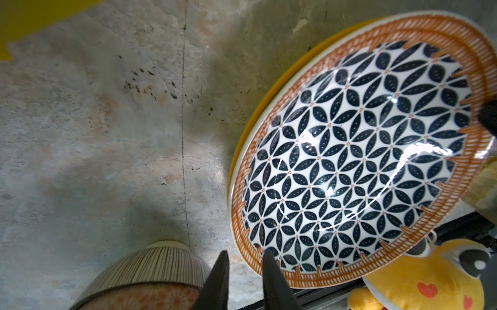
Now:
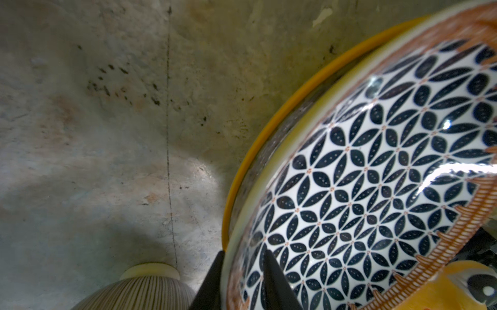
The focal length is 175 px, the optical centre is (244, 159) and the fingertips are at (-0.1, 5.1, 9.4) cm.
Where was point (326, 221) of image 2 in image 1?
[315, 185]
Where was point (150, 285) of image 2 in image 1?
[168, 253]
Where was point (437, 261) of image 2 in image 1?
[419, 231]
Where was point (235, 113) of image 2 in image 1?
[235, 103]
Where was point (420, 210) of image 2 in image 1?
[406, 186]
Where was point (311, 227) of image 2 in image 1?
[302, 189]
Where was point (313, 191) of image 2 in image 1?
[302, 158]
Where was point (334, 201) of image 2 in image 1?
[322, 168]
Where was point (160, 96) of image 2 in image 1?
[177, 92]
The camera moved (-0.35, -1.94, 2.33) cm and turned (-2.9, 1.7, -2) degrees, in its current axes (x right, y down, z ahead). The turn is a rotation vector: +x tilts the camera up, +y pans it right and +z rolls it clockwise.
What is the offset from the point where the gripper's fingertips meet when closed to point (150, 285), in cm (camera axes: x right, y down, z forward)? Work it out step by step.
In image 1: (168, 253)
Lens distortion: small
Corrected for the turn = (168, 253) rotated by (2.9, -1.7, 2) degrees = (161, 240)
Parallax in y = 240 - 285 = -45 px
Pixels from centre = 240 - 159 = 81 px
Depth = (focal length × move down - pixels from centre × move ahead) / parallax = (175 × (-1.94) - 81 × 2.33) / (-45) = (-339.5 - 188.73) / (-45) = -528.23 / (-45) = 11.7 cm
Right of the camera ≈ -6.3 cm
Down from the camera ≈ 7.9 cm
From the fingertips = (right, down, depth) - fingertips = (-6.3, 7.9, 11.7) - (-0.1, 5.1, 9.4) = (-6.2, 2.8, 2.3) cm
Is that point where the fingertips would close? no
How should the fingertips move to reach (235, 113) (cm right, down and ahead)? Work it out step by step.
In image 1: (235, 103)
Lens distortion: small, but non-square pixels can throw off triangulation
Depth ≈ 10.3 cm
Right of the camera = (x - centre x) × depth / focal length = (235 - 244) × 10.3 / 175 = -0.5 cm
Down from the camera = (y - centre y) × depth / focal length = (113 - 159) × 10.3 / 175 = -2.7 cm
From the fingertips = (right, down, depth) - fingertips = (-0.5, -2.7, 10.3) - (-0.1, 5.1, 9.4) = (-0.4, -7.8, 0.9) cm
Is that point where the fingertips would close? no
